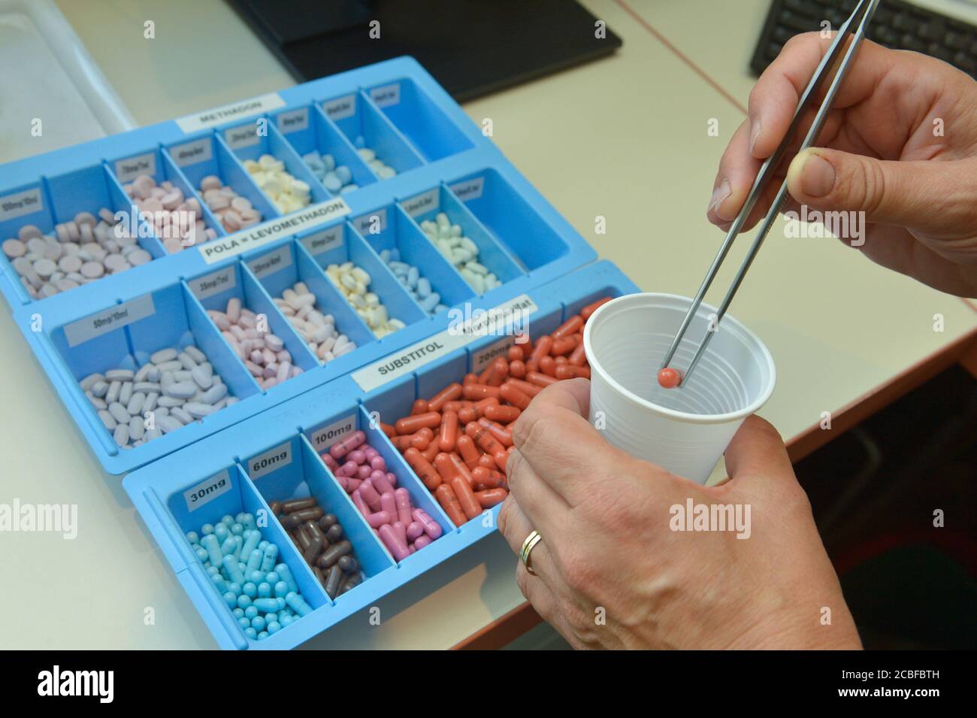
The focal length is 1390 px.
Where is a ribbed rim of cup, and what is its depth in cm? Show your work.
Position in the image: (665, 410)
Endpoints: (583, 327), (771, 392)
Size in pixels = √((771 − 583)² + (392 − 327)²) = 199 px
True size ≈ 6.7 cm
Depth = focal length × true size / size in pixels = 1390 × 6.7 / 199 = 46.8 cm
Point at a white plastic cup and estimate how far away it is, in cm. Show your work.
Position in the image: (683, 407)
Endpoints: (585, 327), (742, 423)
Size in pixels = √((742 − 585)² + (423 − 327)²) = 184 px
True size ≈ 6.6 cm
Depth = focal length × true size / size in pixels = 1390 × 6.6 / 184 = 49.9 cm
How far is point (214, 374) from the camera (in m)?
0.652
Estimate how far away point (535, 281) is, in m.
0.660
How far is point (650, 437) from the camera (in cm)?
48.6
